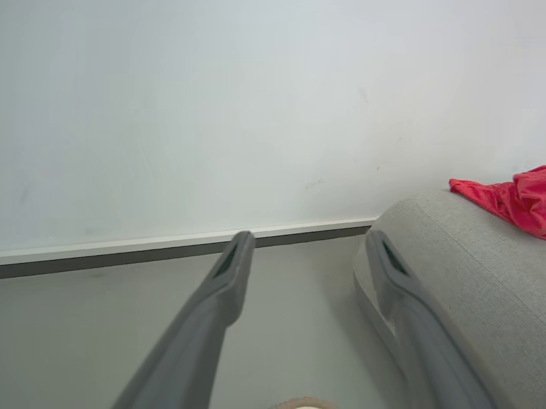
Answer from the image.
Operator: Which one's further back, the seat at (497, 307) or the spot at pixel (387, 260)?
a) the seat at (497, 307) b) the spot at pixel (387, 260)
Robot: a
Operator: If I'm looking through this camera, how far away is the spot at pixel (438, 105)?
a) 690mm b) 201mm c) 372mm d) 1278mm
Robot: a
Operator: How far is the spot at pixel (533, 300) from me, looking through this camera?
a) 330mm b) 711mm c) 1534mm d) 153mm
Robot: a
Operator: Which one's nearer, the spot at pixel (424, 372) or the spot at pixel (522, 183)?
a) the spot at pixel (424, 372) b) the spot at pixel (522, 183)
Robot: a
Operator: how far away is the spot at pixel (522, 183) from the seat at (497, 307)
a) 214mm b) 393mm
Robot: a
